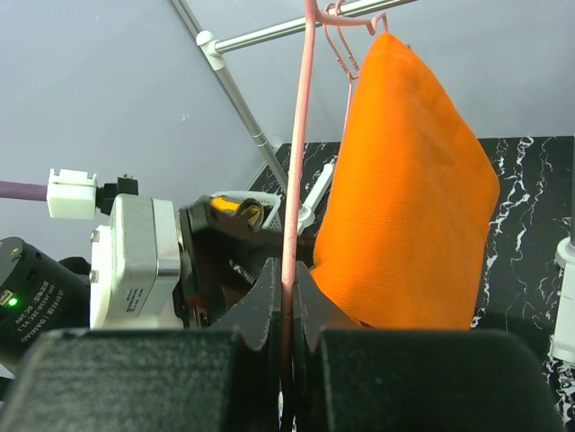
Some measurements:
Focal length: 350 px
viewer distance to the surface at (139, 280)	14.3 cm
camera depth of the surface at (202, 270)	19.2 cm
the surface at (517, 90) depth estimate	71.7 cm
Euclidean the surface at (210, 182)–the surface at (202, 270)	96.2 cm
